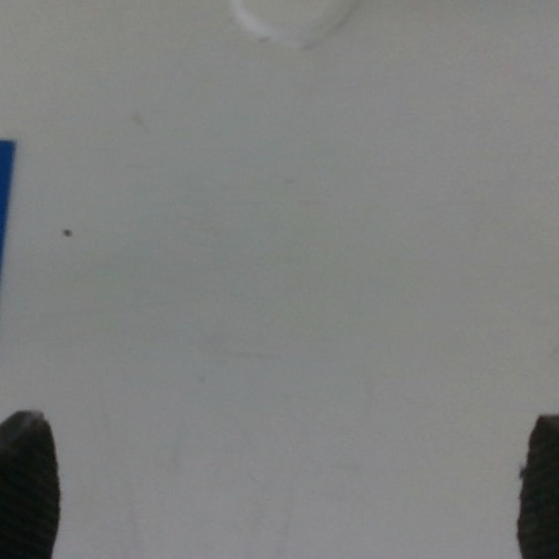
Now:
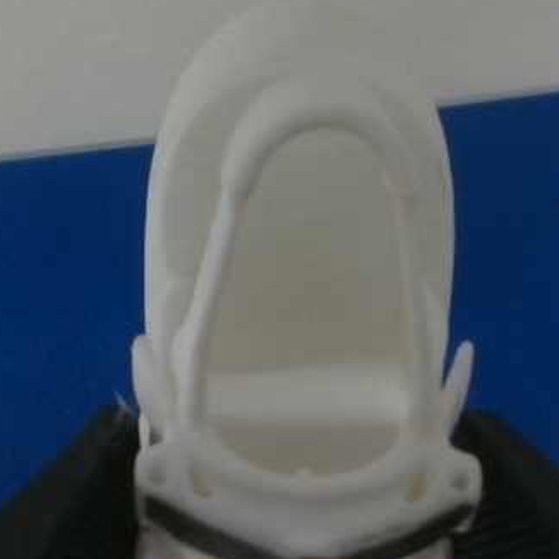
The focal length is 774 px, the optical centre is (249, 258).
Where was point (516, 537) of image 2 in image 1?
on the gripper
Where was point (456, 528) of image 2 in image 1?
on the gripper
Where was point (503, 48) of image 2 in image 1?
out of view
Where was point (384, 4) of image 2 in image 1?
out of view
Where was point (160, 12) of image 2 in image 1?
out of view
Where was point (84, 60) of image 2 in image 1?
out of view
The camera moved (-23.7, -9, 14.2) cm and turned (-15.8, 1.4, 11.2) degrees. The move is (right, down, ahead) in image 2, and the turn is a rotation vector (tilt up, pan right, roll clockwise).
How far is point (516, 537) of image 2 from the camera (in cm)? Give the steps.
Match in image 1: it moves with the camera, so can't triangulate
Depth ~ 9.2 cm
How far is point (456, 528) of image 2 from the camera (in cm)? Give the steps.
Match in image 1: it moves with the camera, so can't triangulate
Depth ~ 11.2 cm
